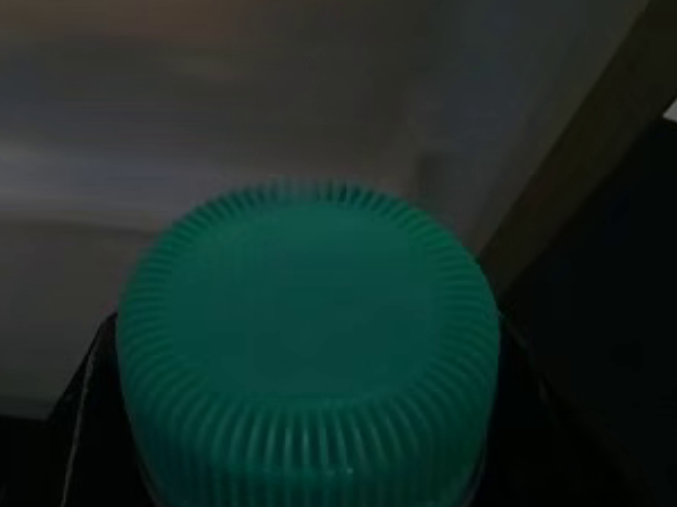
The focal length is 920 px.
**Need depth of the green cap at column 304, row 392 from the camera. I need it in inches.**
2.7 inches

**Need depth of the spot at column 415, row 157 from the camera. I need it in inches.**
9.7 inches

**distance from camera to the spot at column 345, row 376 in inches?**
2.7 inches

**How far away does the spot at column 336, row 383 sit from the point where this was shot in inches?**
2.7 inches

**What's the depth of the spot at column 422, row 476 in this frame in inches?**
2.7 inches

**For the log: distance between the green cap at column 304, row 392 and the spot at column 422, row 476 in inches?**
0.4 inches

